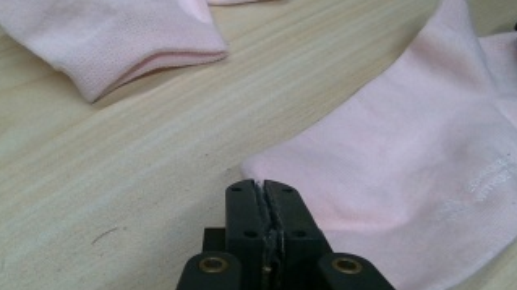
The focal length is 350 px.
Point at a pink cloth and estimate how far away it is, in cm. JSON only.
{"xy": [425, 172], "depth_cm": 11.9}
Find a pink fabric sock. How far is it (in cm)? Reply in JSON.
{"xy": [106, 39], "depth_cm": 13.0}
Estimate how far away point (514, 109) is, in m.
0.142
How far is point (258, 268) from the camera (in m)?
0.073
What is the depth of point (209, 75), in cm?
14.8
